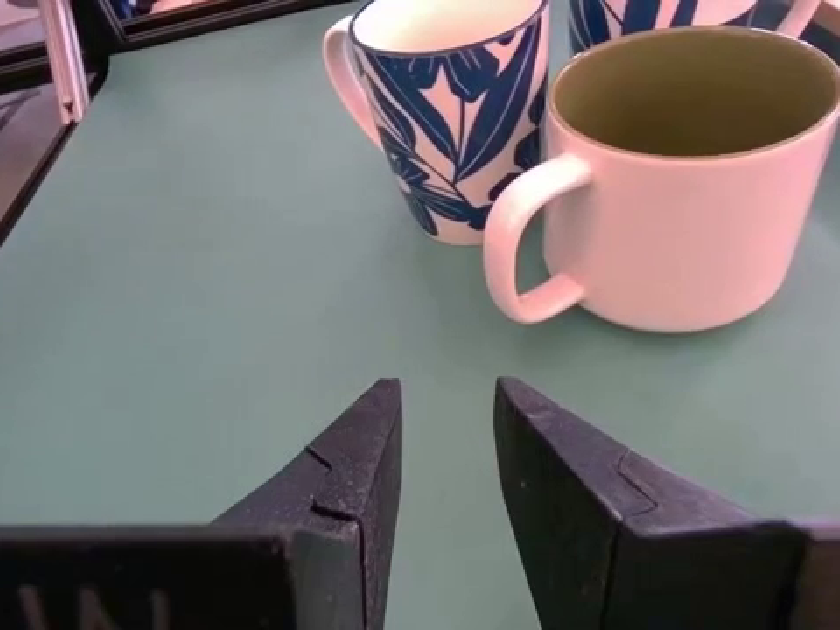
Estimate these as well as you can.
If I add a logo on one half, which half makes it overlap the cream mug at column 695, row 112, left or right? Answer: right
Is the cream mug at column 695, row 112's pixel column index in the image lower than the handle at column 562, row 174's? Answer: no
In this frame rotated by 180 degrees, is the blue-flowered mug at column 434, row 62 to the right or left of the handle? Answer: right
